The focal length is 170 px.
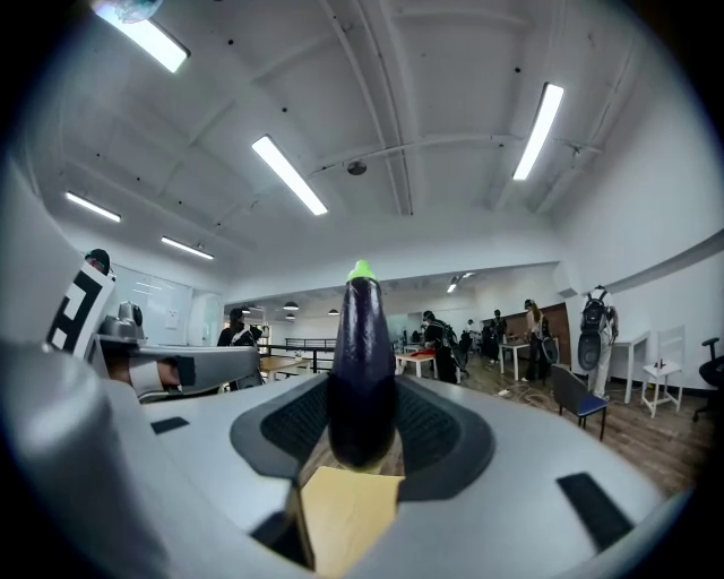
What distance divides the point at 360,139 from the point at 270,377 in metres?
3.672

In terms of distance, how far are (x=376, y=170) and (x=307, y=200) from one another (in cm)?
131.2

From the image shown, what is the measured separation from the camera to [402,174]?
244.5 cm

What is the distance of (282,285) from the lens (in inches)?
152.33

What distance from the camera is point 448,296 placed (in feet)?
19.188

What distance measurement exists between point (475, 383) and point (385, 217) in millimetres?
4233

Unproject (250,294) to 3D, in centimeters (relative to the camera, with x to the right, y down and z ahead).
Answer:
(-312.0, 10.8, 417.5)

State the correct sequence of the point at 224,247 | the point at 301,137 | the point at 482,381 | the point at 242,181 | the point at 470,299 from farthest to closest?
the point at 470,299 → the point at 224,247 → the point at 482,381 → the point at 242,181 → the point at 301,137

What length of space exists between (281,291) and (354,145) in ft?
10.985

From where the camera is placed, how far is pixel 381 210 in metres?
3.437

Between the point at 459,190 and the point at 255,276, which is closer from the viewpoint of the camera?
the point at 459,190

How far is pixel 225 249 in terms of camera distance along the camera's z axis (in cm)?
429.9

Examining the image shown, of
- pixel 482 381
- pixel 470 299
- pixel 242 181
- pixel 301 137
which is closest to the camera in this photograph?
pixel 301 137

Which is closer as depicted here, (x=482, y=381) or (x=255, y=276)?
(x=482, y=381)

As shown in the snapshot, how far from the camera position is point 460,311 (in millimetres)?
5594

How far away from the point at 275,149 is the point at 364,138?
52.10 inches

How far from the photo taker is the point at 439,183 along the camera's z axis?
2.568 metres

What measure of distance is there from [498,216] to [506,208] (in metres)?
0.315

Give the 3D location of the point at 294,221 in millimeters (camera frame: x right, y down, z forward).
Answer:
(-1648, -1651, 3709)

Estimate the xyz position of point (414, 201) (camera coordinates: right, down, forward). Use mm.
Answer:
(953, -1686, 2947)

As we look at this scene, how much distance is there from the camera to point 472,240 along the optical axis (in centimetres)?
281.0

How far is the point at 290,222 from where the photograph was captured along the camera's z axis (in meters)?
3.732

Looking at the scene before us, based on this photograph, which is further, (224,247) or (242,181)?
(224,247)
